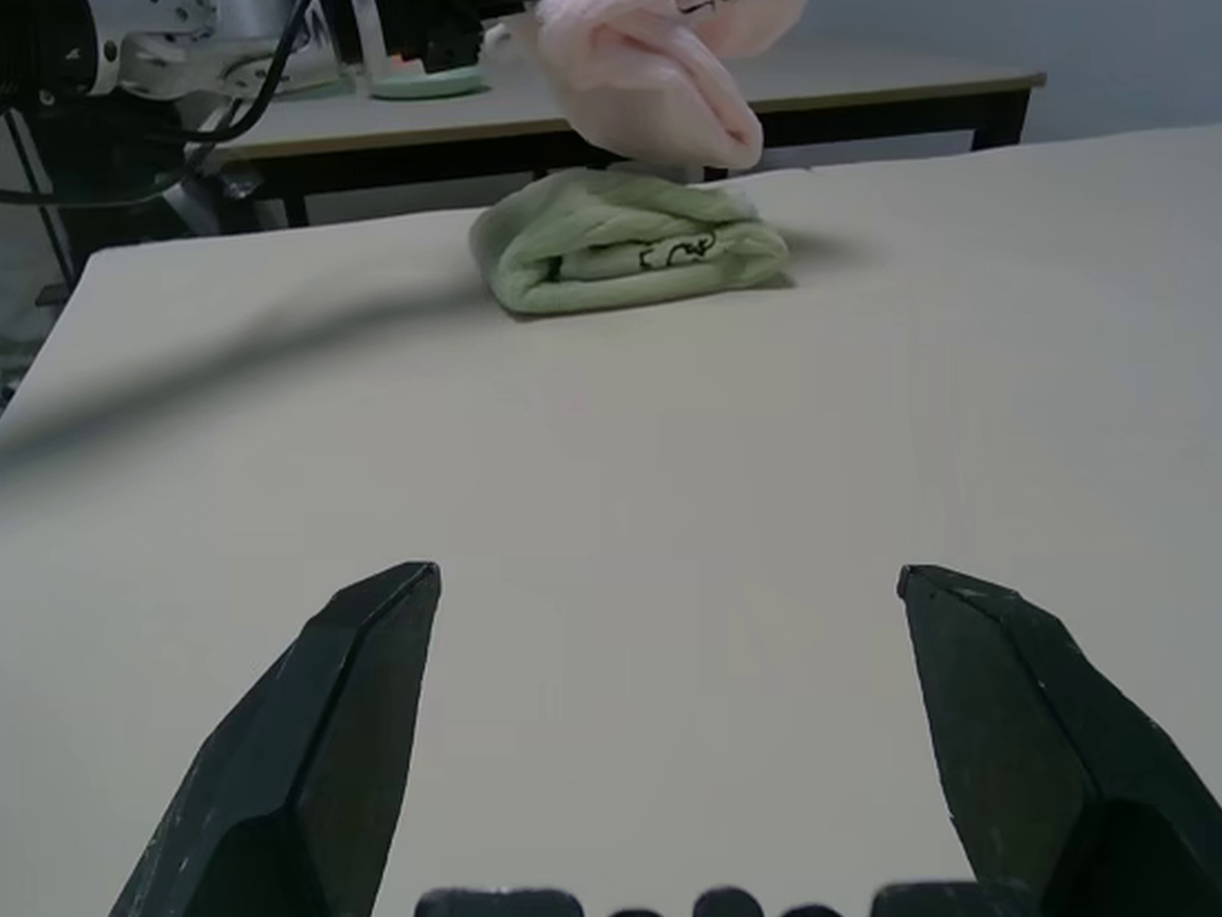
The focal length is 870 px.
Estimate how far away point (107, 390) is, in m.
0.412
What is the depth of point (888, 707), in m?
0.231
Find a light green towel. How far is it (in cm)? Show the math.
Location: (589, 238)
Edge pixels: (475, 252), (758, 220)
Size in the image = √((758 − 475)² + (252 − 220)²) = 285 px
Actual size ≈ 16.9 cm
Distance from the camera = focal length × actual size / size in the image = 870 × 16.9 / 285 = 51.6 cm
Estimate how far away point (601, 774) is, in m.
0.215
